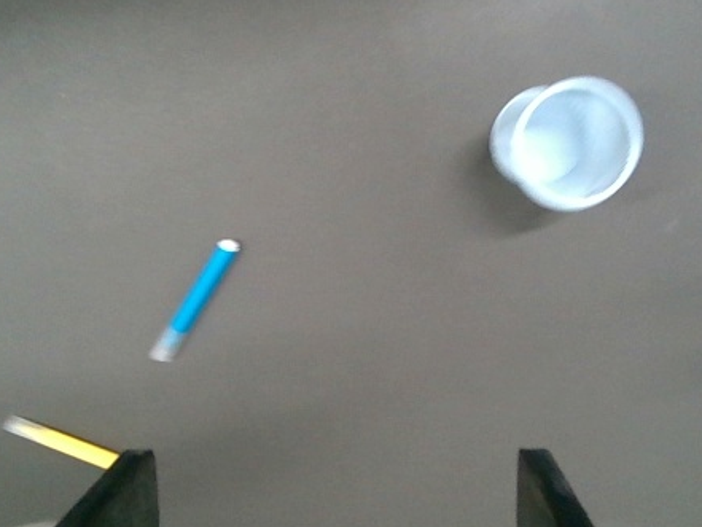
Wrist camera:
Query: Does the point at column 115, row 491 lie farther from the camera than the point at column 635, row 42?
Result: No.
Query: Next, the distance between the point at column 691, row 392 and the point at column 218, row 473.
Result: 460 mm.
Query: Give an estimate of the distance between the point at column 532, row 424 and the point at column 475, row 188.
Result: 232 mm.
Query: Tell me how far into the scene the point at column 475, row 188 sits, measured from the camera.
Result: 538 mm.
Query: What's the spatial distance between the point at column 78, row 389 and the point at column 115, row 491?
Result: 521 mm.
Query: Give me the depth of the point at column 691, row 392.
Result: 569 mm.
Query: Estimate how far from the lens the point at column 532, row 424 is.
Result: 584 mm.
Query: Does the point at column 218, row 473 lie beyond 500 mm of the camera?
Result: Yes.
